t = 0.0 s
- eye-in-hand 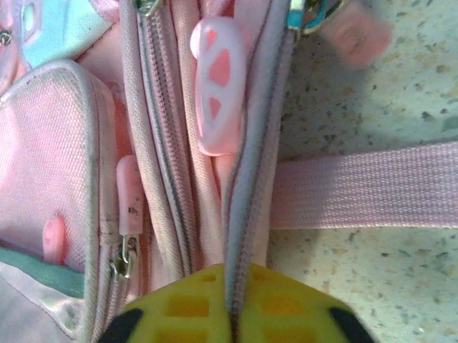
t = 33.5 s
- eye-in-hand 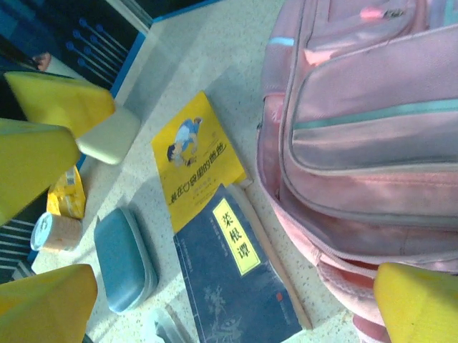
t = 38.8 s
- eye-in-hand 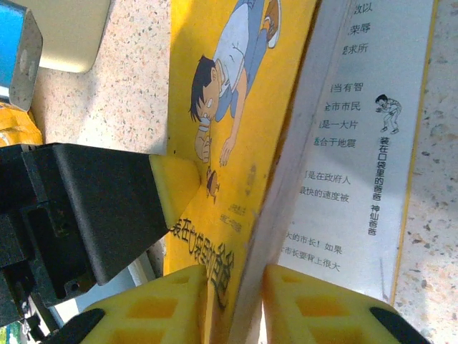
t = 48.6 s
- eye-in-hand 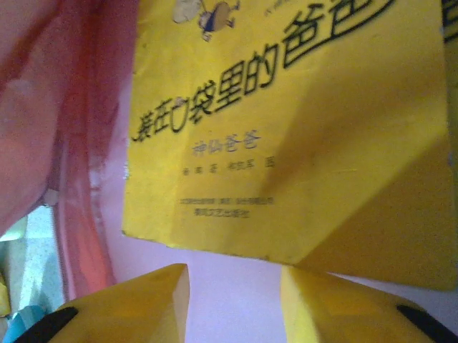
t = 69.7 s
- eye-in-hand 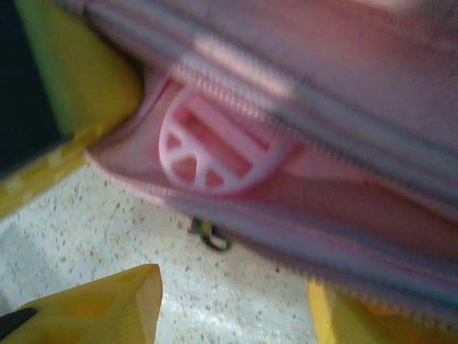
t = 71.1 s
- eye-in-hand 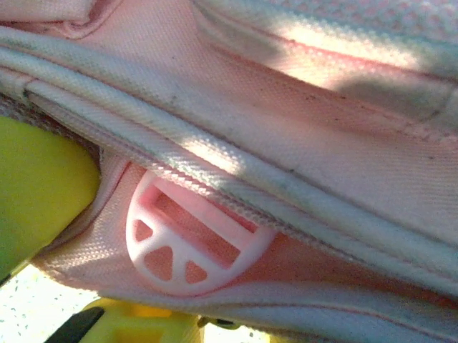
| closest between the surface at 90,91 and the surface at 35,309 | the surface at 90,91 |
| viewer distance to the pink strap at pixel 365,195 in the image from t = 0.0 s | 9.3 centimeters |
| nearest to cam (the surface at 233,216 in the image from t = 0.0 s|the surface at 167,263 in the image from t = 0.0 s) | the surface at 233,216 in the image from t = 0.0 s |
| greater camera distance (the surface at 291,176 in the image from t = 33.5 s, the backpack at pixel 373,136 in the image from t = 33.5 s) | the surface at 291,176 in the image from t = 33.5 s |
